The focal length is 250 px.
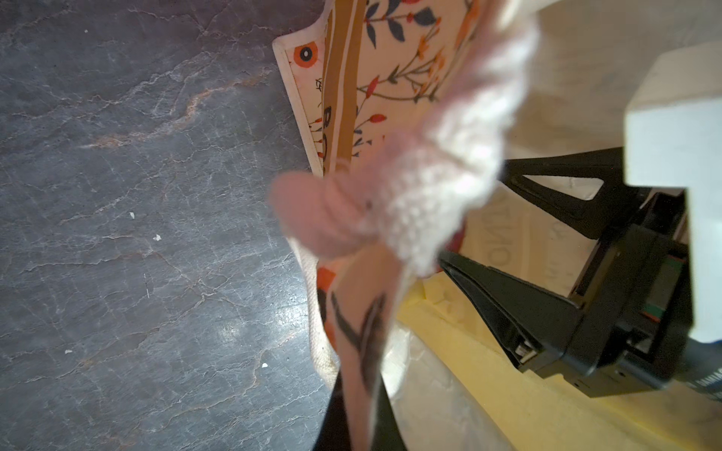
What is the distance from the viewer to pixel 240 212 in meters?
0.28

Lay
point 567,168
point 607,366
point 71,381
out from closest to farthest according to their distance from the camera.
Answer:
1. point 607,366
2. point 567,168
3. point 71,381

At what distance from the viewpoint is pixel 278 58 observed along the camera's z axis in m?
0.26

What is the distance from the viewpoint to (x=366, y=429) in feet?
0.21

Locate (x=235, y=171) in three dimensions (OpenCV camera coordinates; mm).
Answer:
(-129, -52, 268)

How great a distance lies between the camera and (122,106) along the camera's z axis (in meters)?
0.23

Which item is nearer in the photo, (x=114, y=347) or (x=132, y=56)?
(x=132, y=56)

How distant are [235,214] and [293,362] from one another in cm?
18.7

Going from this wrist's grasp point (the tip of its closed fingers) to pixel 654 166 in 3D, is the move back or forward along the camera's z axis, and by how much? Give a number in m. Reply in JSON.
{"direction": "back", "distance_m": 0.020}

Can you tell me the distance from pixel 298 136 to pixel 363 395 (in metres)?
0.26

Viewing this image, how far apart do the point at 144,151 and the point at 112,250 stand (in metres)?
0.10

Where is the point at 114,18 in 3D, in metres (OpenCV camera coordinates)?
(-0.215, -0.169, 0.223)

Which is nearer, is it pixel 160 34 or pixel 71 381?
pixel 160 34

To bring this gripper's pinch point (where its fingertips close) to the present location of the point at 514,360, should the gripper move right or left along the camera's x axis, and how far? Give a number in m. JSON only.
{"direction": "right", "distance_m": 0.082}

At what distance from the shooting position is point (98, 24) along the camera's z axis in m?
0.22

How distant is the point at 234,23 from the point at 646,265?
34.6 cm

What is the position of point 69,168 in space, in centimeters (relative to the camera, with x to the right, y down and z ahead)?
(-26.4, -4.7, 23.1)

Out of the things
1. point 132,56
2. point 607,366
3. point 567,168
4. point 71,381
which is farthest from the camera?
point 71,381

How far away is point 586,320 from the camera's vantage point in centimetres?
11.1

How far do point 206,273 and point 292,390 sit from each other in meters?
0.18

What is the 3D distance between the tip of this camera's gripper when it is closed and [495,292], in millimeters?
81

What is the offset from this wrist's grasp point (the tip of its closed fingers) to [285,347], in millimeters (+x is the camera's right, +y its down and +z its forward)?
(-89, 93, 222)

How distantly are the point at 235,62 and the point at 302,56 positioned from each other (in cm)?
6.7

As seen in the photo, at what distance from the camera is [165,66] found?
0.24 meters

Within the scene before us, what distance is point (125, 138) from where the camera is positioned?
0.24 metres

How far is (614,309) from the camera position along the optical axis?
10.9 cm

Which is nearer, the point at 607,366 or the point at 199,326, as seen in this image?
the point at 607,366
